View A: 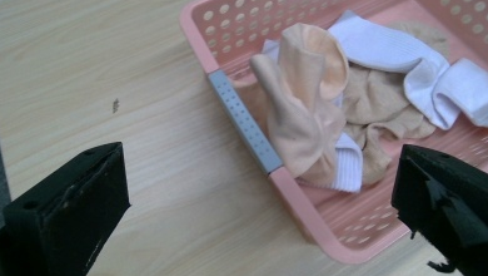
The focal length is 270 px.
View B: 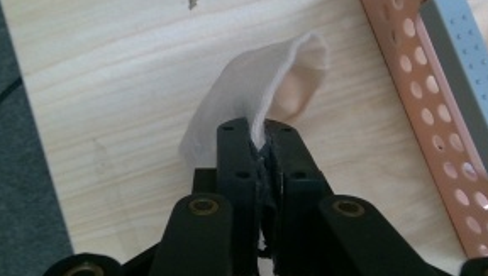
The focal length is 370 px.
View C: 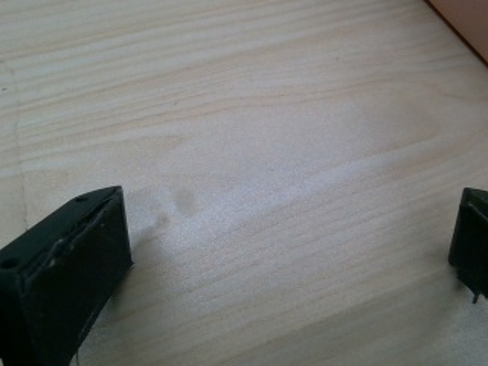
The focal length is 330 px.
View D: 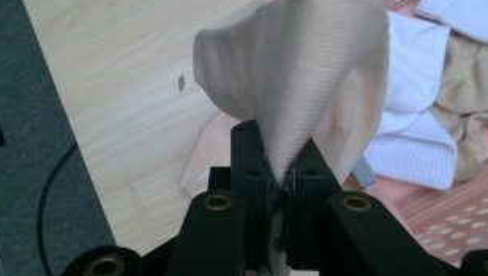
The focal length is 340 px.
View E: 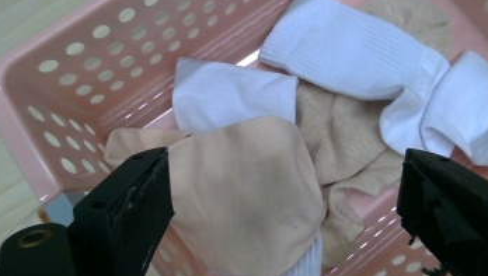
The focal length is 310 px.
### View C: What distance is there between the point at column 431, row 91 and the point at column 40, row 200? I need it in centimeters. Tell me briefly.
About 14.1cm, straight-line.

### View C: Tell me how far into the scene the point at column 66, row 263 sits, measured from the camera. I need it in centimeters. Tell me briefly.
It's 6.6cm away.

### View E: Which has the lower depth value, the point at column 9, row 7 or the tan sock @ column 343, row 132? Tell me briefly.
The tan sock @ column 343, row 132 is closer to the camera.

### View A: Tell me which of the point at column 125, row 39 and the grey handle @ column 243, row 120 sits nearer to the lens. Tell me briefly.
I'd say the grey handle @ column 243, row 120.

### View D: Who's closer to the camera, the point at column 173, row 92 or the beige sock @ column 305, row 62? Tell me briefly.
That's the beige sock @ column 305, row 62.

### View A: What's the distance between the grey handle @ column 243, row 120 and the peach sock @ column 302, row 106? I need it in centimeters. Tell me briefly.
That's roughly 4.7cm.

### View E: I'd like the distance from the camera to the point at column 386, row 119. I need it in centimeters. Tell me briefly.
Looks like 18.4cm.

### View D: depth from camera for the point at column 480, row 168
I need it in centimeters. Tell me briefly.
The camera is 27.4cm from the point at column 480, row 168.

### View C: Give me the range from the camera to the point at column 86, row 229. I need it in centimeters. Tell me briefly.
The camera is 7.1cm from the point at column 86, row 229.

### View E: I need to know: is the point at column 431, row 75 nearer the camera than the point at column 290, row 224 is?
No

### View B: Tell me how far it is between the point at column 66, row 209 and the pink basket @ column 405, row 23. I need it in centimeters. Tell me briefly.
Estimated: 20.7cm.

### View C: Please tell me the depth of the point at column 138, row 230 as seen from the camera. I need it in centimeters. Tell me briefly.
Roughly 10.2cm.

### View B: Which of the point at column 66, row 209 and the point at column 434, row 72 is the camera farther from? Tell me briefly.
The point at column 66, row 209.

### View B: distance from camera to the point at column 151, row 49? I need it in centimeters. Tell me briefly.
Roughly 21.5cm.

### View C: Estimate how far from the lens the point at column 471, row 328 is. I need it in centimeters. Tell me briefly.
The point at column 471, row 328 sits about 8.5cm away.

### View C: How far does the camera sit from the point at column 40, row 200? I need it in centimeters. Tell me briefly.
10.8cm, roughly.

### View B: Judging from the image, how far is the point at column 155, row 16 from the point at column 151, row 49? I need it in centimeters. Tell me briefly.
About 2.1cm.

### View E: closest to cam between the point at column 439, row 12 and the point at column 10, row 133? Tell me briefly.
The point at column 10, row 133 is nearer the lens.

